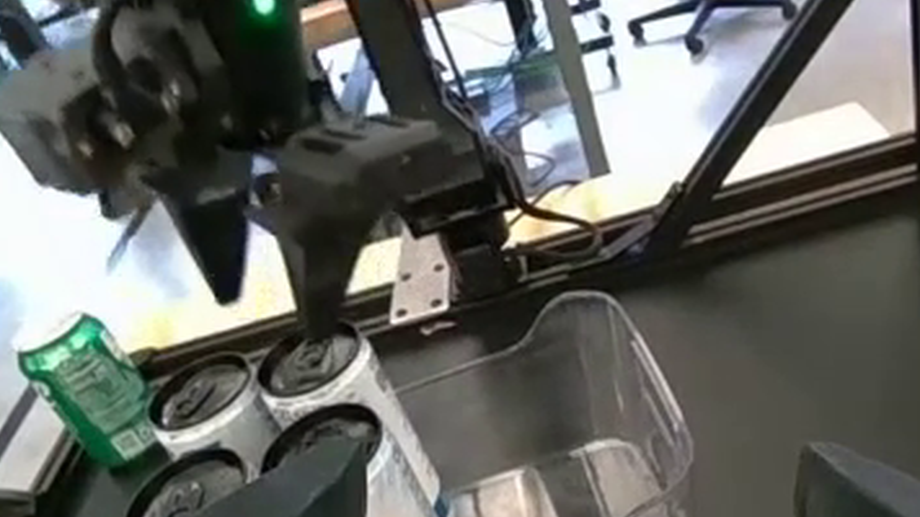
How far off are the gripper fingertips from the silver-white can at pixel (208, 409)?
13.1 inches
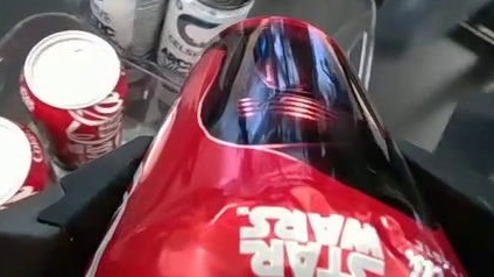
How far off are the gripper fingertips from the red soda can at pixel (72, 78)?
6.5 inches
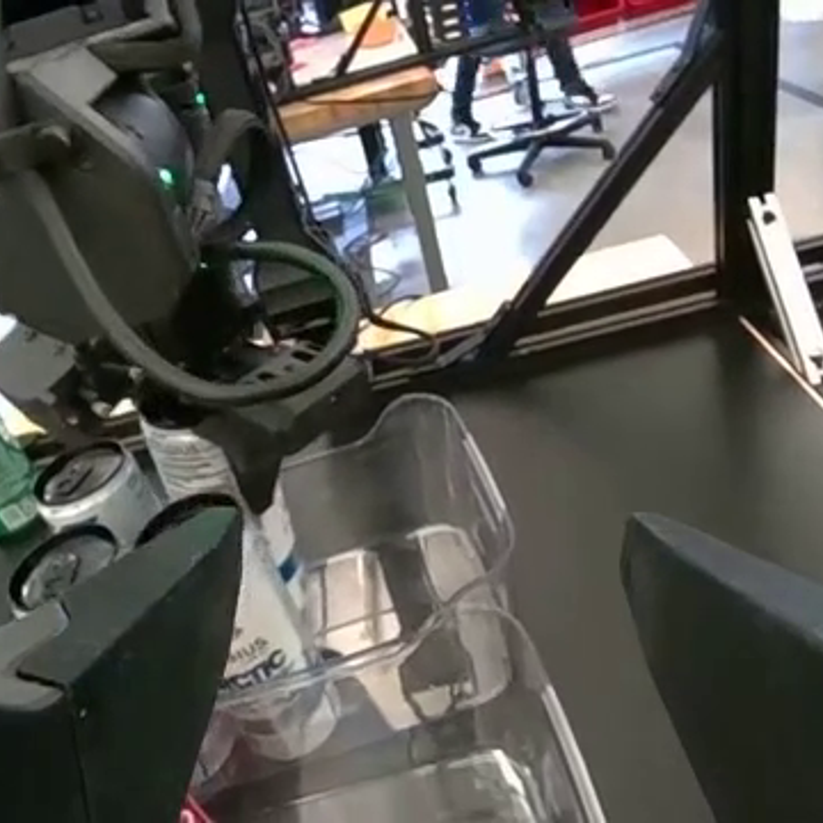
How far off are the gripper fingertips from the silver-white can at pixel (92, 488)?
13.2 inches
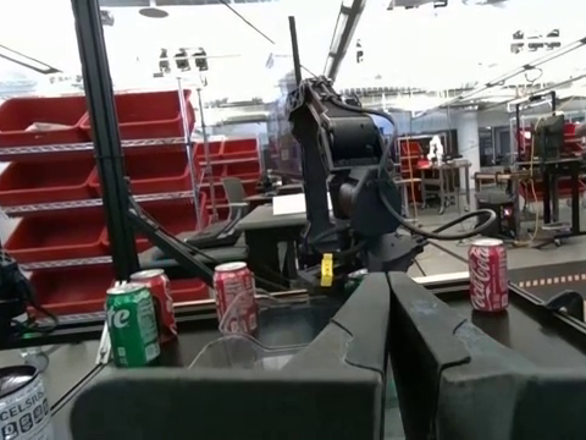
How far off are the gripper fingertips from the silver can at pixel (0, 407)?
11.0 inches
